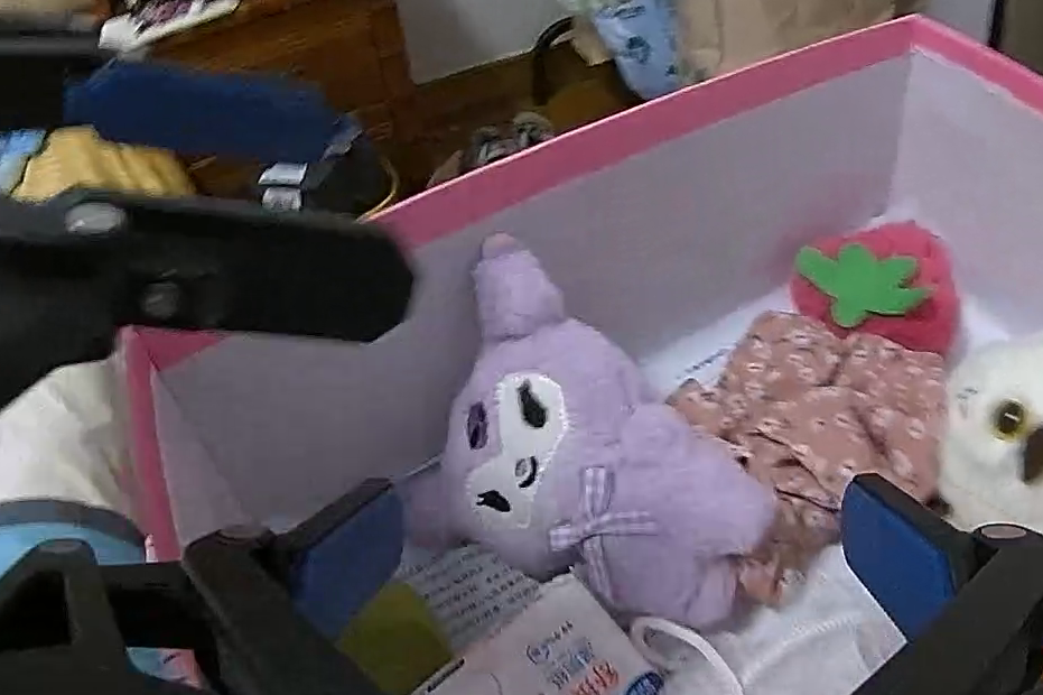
**Question:** Suppose a cable pulls the packet at (540, 669) and the red strawberry plush toward the lens at the same speed. Does the packet at (540, 669) arrive first?
**Answer:** yes

**Question:** If the photo were rotated 90 degrees counterclockwise, would the red strawberry plush appear above or below the packet at (540, 669)?
**Answer:** above

**Question:** A robot ignoring depth compares the image sizes of the packet at (540, 669) and the red strawberry plush. Would it underestimate or overestimate the true size of the packet at (540, 669) relative to the red strawberry plush?
**Answer:** overestimate

**Question:** Suppose you tipped the photo onto its side so its top edge faced right. Which of the red strawberry plush or the purple plush toy would sit nearer the left edge?
**Answer:** the purple plush toy

